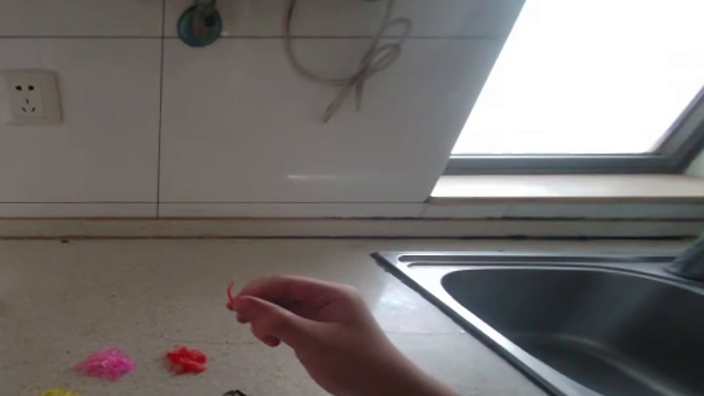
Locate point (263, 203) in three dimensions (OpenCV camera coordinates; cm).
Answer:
(-12.9, 0.6, 69.2)

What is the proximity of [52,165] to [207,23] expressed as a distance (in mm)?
316

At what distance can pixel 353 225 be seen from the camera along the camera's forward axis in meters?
0.785

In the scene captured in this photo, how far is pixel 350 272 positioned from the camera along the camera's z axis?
63.4 centimetres

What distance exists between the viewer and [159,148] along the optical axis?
588 millimetres

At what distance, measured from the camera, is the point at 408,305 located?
0.568 metres

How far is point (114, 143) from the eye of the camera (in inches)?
21.89

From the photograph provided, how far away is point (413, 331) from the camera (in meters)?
0.510

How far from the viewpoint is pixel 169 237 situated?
2.104ft

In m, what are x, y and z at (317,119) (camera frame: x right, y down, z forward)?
(-0.051, -0.148, 0.663)

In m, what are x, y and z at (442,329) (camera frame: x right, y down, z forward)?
(0.096, 0.194, 0.527)

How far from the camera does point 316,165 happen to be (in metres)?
0.699

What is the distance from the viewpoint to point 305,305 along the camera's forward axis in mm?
273

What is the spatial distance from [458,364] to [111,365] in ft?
1.122
